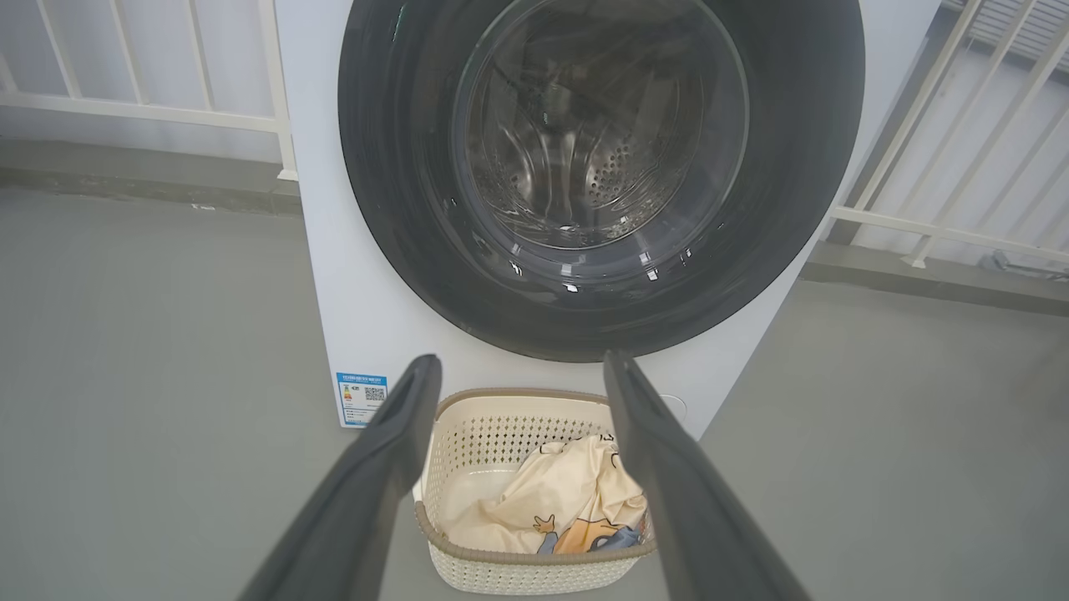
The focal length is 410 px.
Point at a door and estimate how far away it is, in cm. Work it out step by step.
Pixel: (392, 168)
Opposite edges: (350, 181), (838, 181)
Apparent size = 838 - 350 = 488 px
True size: about 45.6 cm
Depth = focal length * true size / apparent size = 410 * 45.6 / 488 = 38.3 cm
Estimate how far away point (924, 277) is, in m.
1.31
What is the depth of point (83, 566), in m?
0.42
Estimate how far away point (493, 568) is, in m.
0.41
